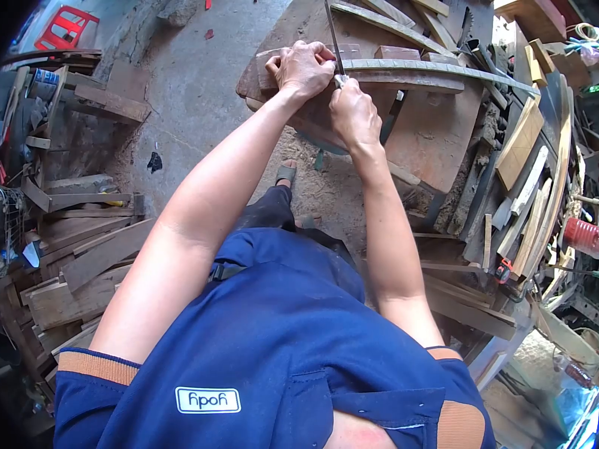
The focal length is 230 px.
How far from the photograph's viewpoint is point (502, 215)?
0.439 meters

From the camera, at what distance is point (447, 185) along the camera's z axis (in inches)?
15.38

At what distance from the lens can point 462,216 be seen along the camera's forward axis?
1.695ft

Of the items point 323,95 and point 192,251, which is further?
point 323,95

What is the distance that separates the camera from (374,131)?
0.281 metres

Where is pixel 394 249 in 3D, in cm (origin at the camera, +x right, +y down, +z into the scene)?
(11.7, 3.1, 26.8)

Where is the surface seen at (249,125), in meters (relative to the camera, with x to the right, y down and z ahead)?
(-0.056, -0.109, 0.233)

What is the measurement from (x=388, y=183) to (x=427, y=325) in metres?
0.187

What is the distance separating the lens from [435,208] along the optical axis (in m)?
0.578

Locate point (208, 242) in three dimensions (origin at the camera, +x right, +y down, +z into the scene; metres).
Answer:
(-0.085, 0.016, 0.202)

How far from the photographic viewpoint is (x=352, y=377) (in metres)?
0.133

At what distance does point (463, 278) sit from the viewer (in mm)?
1330

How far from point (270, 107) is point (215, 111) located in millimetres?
1127

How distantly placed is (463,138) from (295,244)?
1.343 ft

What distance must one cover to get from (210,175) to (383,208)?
0.202 meters

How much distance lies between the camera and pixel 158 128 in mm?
1130

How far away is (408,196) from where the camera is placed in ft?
3.896

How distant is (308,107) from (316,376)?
39.9 centimetres

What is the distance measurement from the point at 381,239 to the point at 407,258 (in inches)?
1.64
